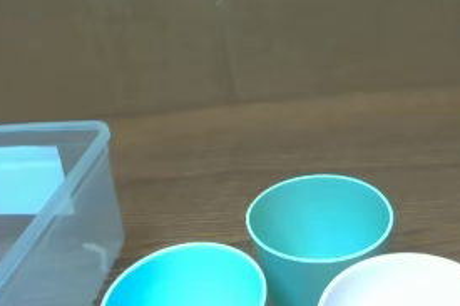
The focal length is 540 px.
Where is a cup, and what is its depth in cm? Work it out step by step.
Position in the image: (322, 216)
Edges: (274, 304), (345, 176)
Apparent span = sqrt((345 - 274)**2 + (304 - 176)**2) = 146 px
Physical span ~ 8.3 cm
Distance from the camera = focal length * physical span / apparent span = 540 * 8.3 / 146 = 30.7 cm
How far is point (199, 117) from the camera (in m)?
0.62
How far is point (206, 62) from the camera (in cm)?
61.7
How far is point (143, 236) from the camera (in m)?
0.43
